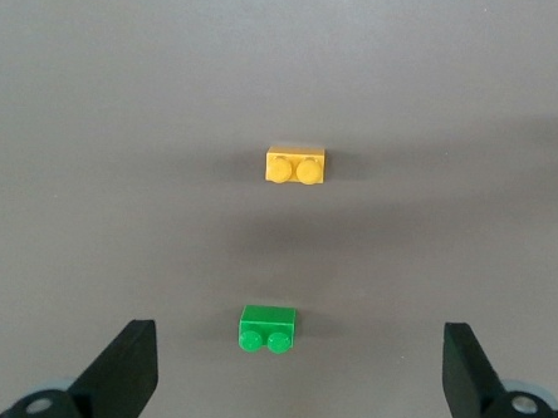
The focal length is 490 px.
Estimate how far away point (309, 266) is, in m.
0.589
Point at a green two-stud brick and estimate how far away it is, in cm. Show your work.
Position in the image: (267, 325)
Edges: (239, 327), (294, 331)
Span in the image = sqrt((294 - 239)^2 + (331 - 327)^2) = 55 px
Physical span ≈ 6.4 cm
Distance = focal length * physical span / span in the image = 490 * 6.4 / 55 = 57.0 cm
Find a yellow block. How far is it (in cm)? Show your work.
Position in the image: (285, 163)
Edges: (267, 164), (323, 167)
Span in the image = sqrt((323 - 267)^2 + (167 - 164)^2) = 56 px
Physical span ≈ 6.0 cm
Distance = focal length * physical span / span in the image = 490 * 6.0 / 56 = 52.5 cm
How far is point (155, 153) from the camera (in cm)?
55.6
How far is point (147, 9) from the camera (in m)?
0.525
